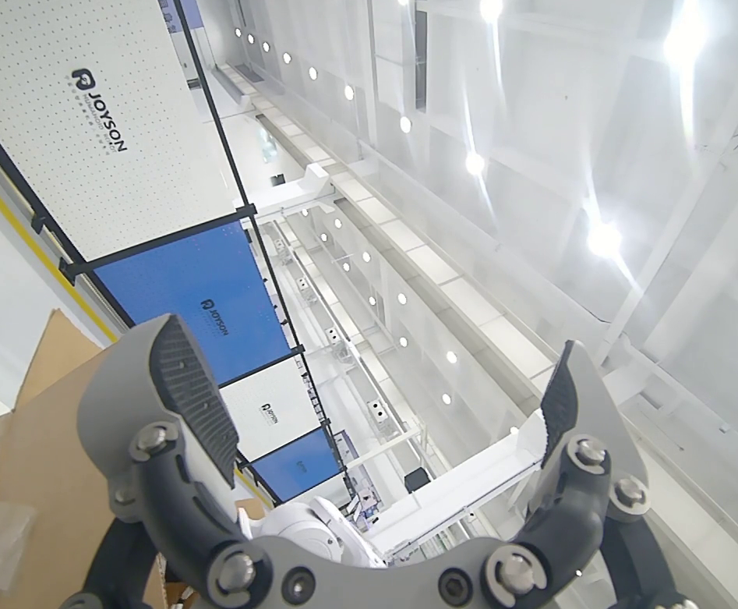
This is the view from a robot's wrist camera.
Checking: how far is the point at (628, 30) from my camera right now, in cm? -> 448.9 cm
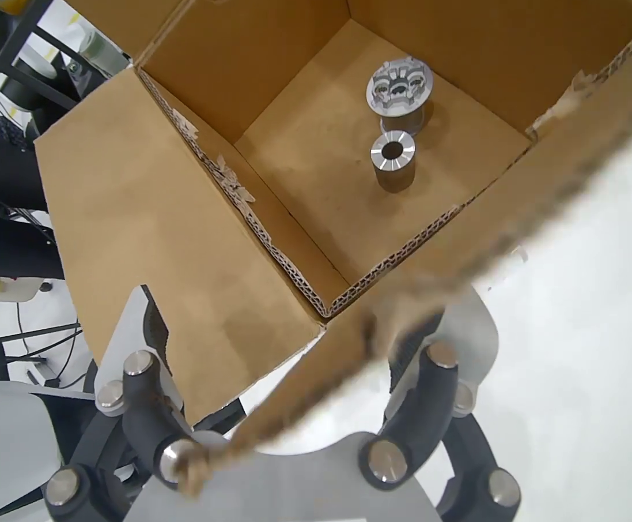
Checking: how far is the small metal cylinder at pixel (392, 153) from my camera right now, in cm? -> 25.6 cm
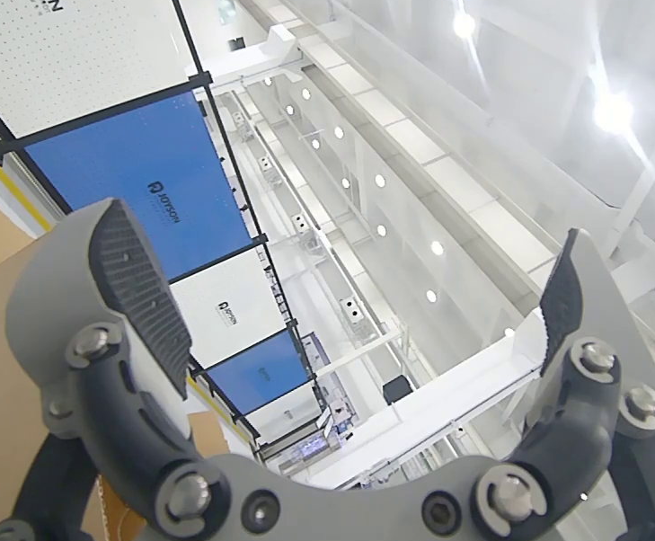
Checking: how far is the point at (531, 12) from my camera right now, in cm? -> 576.7 cm
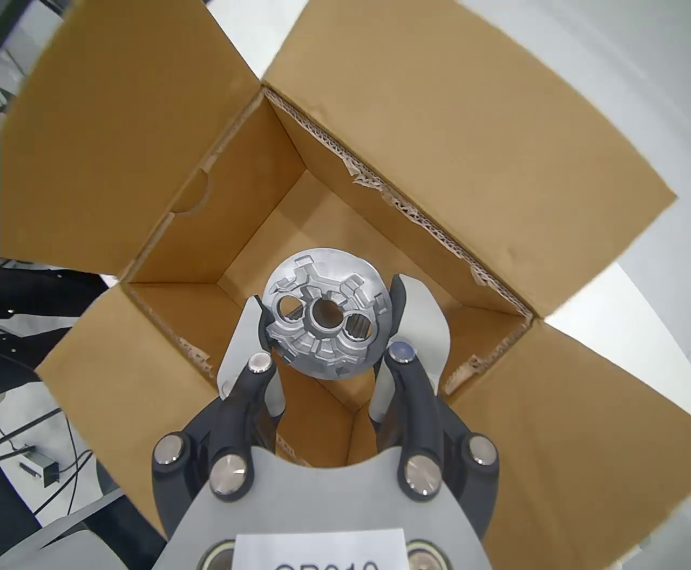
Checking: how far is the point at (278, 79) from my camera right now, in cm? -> 20.8 cm
